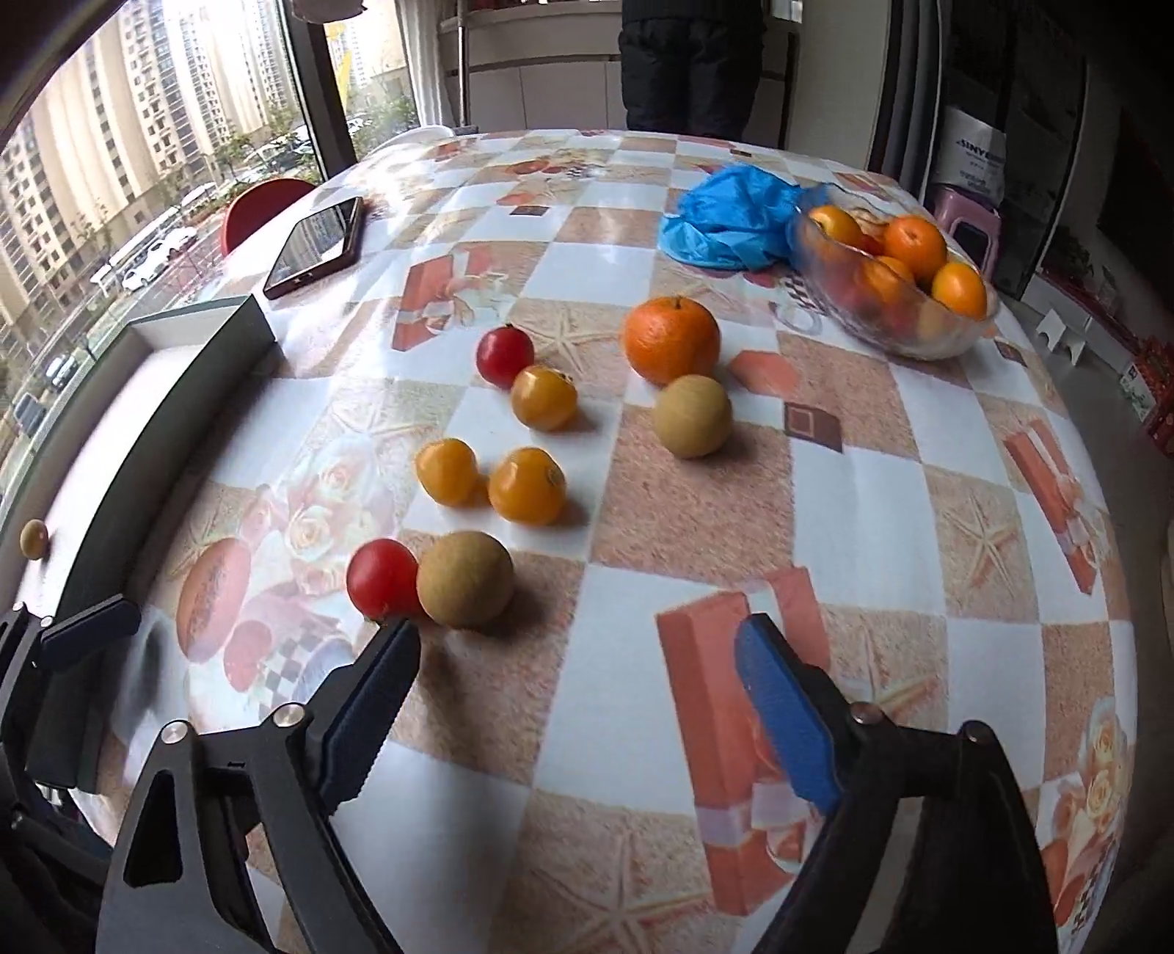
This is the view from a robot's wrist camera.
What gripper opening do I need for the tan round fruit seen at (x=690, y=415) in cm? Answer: 2.7 centimeters
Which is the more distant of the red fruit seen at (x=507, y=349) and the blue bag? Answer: The blue bag
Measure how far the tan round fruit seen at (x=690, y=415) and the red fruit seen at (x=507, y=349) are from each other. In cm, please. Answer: 7.3 centimeters
